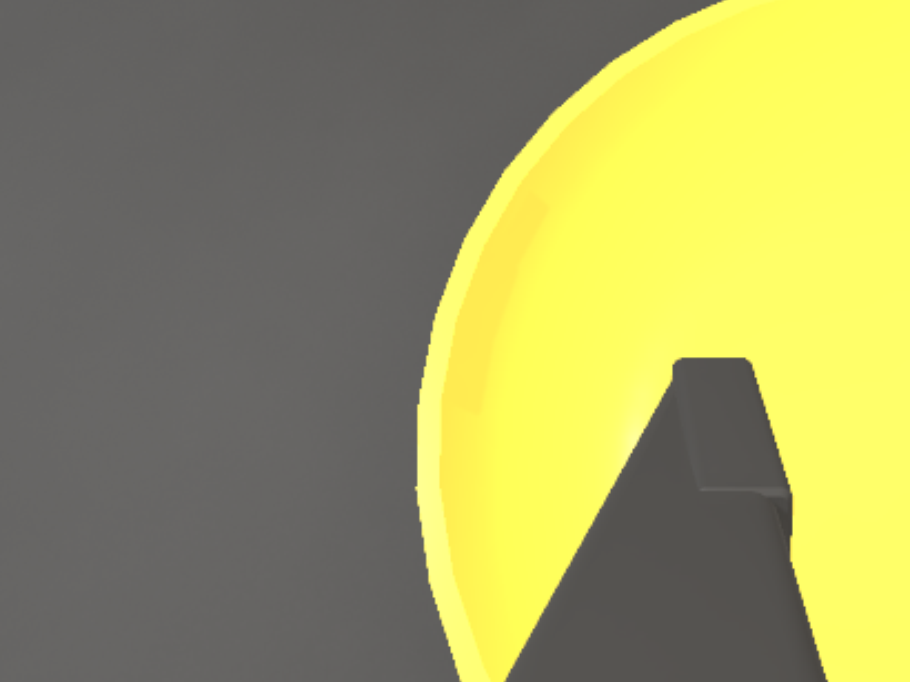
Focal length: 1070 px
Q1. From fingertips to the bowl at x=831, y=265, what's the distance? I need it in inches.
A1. 2.4 inches from the fingertips.

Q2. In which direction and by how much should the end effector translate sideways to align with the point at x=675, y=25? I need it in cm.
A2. It comes to 1.1 centimeters left.

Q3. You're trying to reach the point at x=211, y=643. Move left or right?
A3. That's left.

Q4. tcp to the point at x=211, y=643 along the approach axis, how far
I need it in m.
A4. The point at x=211, y=643: 0.035 meters.

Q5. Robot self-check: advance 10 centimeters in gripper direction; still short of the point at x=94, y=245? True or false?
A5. false

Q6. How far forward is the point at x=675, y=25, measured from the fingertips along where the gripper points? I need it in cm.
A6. Close to 6.5 centimeters.

